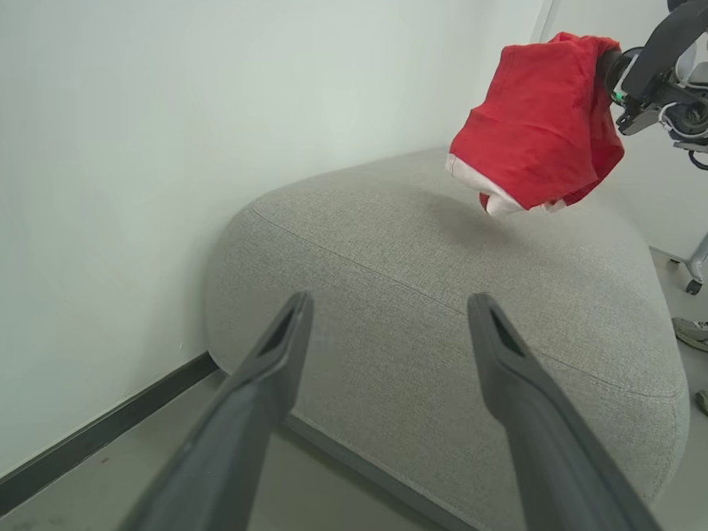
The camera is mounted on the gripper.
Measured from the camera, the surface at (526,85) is 0.39 m away.
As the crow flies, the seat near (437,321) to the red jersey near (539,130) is 0.21 m.
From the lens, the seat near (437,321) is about 0.37 m away.
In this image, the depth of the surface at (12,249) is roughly 0.35 m.
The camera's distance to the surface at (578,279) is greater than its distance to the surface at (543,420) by 0.32 m.
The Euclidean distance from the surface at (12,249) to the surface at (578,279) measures 0.54 m.
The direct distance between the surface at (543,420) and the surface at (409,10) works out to 0.77 m.
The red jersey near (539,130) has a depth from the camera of 0.37 m.
